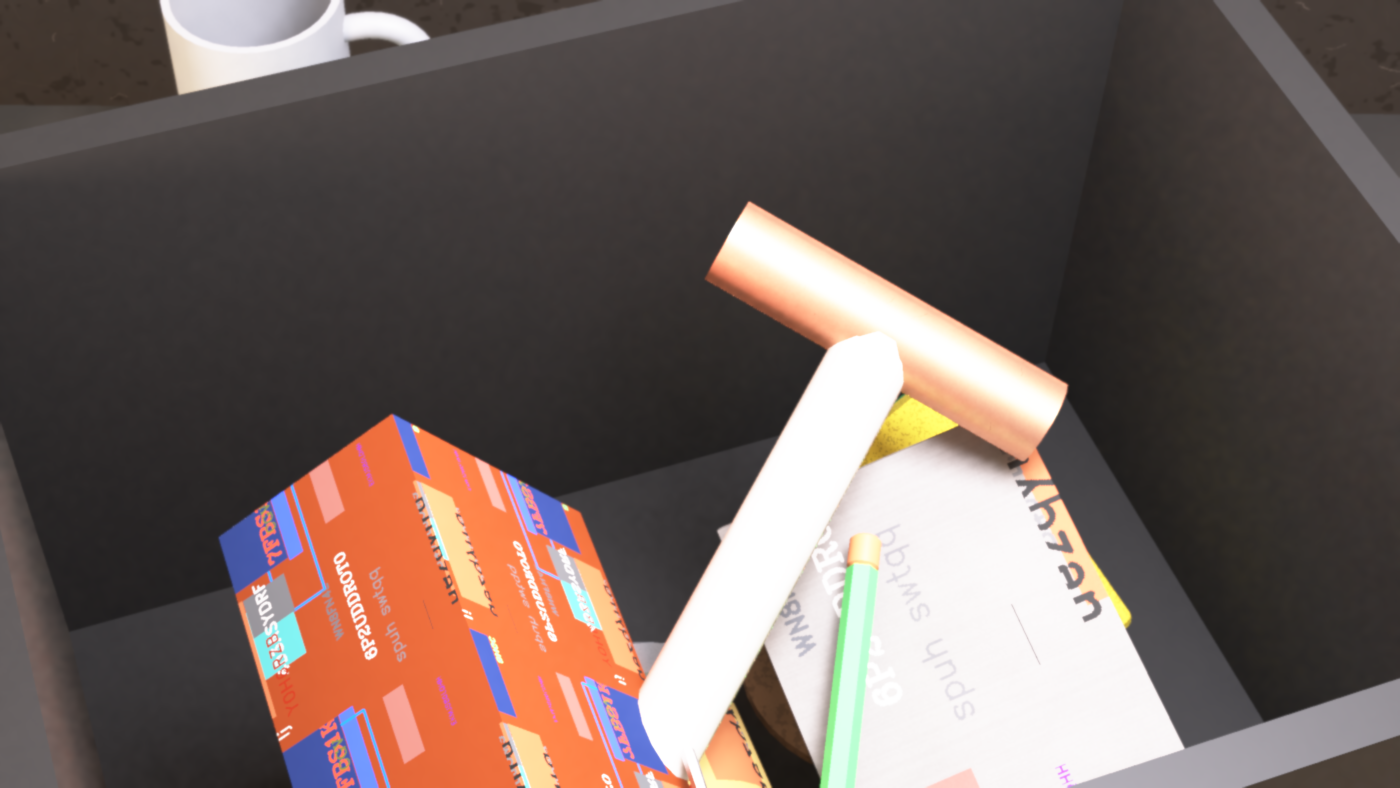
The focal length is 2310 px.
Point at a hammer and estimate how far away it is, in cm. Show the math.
Location: (821, 451)
Opposite edges: (652, 743), (910, 295)
Size in the image = √((910 - 652)² + (743 - 295)²) = 517 px
Actual size ≈ 15.3 cm
Depth = focal length · actual size / size in the image = 2310 · 15.3 / 517 = 68.4 cm
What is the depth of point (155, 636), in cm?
79.7
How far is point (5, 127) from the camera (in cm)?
95.9
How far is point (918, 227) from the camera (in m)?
0.799
